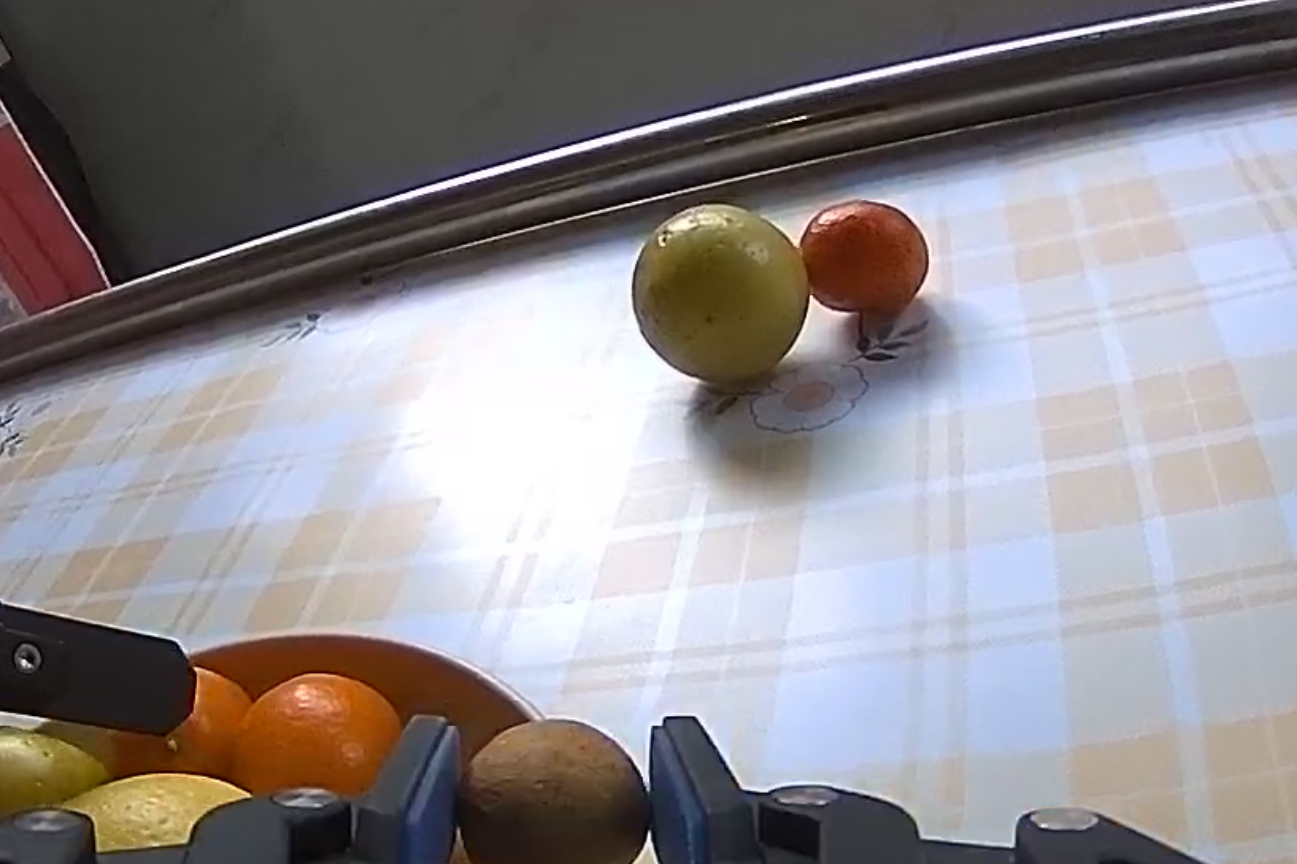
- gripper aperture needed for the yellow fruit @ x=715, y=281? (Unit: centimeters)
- 4.6 centimeters.
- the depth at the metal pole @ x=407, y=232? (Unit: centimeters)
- 48.4 centimeters.
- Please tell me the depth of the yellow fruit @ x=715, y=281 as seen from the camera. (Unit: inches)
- 11.7 inches.
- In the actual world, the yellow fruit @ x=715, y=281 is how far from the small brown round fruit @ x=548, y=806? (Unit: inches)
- 7.6 inches.
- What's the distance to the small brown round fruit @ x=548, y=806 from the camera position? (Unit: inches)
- 5.0 inches.
